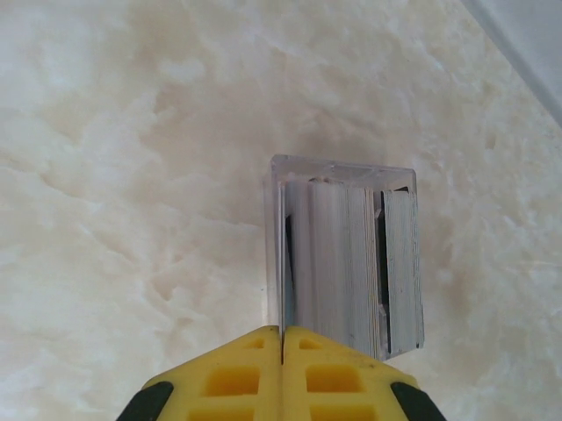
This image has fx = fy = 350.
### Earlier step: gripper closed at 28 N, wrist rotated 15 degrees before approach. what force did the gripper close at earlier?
It closed at 28 N.

### Between the point @ (362, 263) and point (507, 360), which is nearer the lens?
The point @ (362, 263).

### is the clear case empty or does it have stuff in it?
It has thin, pale, card-like pieces packed in it.

### Give me the depth of point (202, 52). (Unit: centimetres) No need to be exact. Say it as you would aloud.
Twenty centimetres.

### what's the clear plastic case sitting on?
a beige marbled surface

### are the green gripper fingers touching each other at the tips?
The gripper fingers are yellow, not green, and their tips look to be together.

